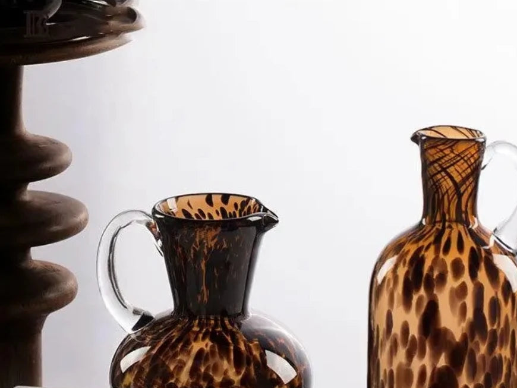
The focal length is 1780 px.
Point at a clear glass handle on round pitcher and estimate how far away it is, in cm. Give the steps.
Position in the image: (109, 272)
Edges: (120, 325), (125, 210)
Span in the image = sqrt((125 - 120)**2 + (325 - 210)**2) = 115 px
Real span ~ 8.7 cm
Distance from the camera = focal length * real span / span in the image = 1780 * 8.7 / 115 = 134.7 cm
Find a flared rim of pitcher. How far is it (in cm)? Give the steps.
Position in the image: (213, 208)
Edges: (154, 206), (277, 217)
Span in the image = sqrt((277 - 154)**2 + (217 - 206)**2) = 123 px
Real span ~ 9.5 cm
Distance from the camera = focal length * real span / span in the image = 1780 * 9.5 / 123 = 137.5 cm
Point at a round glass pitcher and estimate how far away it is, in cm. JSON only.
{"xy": [206, 334], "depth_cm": 131.2}
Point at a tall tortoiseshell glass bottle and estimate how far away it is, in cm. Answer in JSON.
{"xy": [450, 360], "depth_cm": 116.3}
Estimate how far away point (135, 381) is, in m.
1.313
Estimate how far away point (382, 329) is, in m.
1.183
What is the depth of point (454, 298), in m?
1.160
